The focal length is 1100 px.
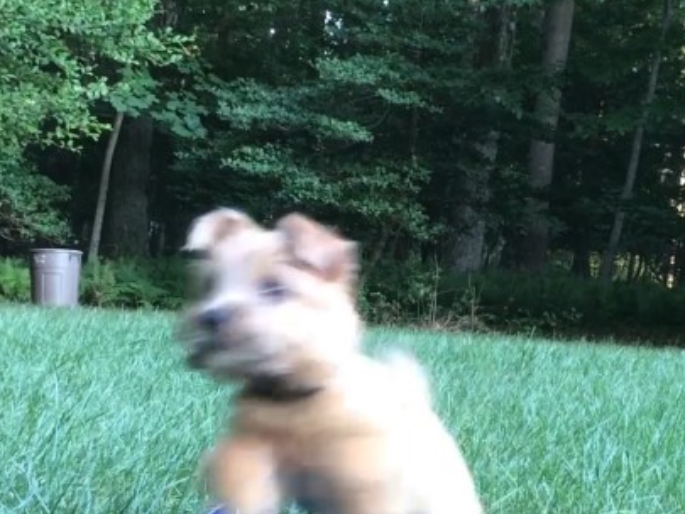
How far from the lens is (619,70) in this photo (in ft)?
68.7

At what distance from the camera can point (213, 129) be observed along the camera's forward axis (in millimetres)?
20323

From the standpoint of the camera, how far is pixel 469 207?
62.1 ft

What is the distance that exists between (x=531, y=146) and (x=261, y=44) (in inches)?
207

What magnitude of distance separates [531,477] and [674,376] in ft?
15.2

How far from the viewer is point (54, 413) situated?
3679 mm

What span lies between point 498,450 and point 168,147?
2204cm

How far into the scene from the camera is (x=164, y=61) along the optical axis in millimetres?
15198

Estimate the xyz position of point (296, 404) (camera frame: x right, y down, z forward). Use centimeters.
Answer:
(-7, 22, 167)

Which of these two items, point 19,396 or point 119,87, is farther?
point 119,87

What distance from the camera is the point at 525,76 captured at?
18296mm

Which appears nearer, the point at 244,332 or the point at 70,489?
the point at 244,332

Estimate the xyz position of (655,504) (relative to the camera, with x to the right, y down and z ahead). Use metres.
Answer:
(0.84, 0.67, 2.85)

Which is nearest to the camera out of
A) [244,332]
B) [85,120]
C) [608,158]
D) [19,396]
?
[244,332]

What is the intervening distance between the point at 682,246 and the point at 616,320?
8.17 metres

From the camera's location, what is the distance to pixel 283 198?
56.6 ft

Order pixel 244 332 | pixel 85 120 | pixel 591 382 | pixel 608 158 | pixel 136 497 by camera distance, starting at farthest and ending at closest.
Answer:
pixel 608 158
pixel 85 120
pixel 591 382
pixel 136 497
pixel 244 332

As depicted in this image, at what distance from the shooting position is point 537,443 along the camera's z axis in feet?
12.6

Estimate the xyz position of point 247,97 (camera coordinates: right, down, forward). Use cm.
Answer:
(-143, -247, 1778)

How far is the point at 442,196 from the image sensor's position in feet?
61.8

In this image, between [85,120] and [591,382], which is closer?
[591,382]

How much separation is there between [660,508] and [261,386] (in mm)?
1587

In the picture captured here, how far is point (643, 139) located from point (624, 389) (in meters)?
16.8
